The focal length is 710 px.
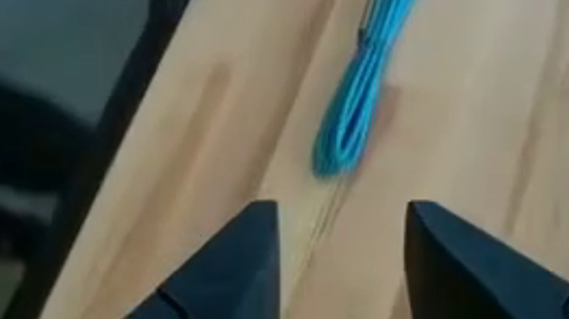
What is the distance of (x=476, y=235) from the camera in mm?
90

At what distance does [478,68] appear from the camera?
0.38 m

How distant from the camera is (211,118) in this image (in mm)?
414

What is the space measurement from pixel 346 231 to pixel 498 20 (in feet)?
0.47

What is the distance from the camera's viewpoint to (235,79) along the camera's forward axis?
1.376 ft

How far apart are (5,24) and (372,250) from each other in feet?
5.03

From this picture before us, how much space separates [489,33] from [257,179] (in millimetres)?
151

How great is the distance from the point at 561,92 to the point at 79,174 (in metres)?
0.28

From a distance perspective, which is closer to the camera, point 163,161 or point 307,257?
point 307,257

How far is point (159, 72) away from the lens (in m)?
0.44

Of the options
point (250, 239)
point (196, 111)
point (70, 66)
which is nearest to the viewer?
point (250, 239)

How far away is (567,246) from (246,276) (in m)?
0.29

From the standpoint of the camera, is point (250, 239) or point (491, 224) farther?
point (491, 224)

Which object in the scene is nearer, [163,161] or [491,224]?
[491,224]

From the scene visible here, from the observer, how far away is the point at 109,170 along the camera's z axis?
0.42 m

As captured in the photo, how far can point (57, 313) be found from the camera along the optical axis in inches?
15.72

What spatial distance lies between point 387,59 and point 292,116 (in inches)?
2.47

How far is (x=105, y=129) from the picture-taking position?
433 millimetres

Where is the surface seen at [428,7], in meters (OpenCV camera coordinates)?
(0.083, -0.088, 0.400)

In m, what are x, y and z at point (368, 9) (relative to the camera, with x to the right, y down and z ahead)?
(0.048, -0.086, 0.398)

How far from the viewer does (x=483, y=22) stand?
1.270ft

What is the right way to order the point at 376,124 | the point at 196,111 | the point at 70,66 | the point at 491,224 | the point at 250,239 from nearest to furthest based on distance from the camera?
the point at 250,239, the point at 491,224, the point at 376,124, the point at 196,111, the point at 70,66

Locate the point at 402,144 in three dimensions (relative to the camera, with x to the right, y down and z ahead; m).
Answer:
(0.063, -0.009, 0.376)
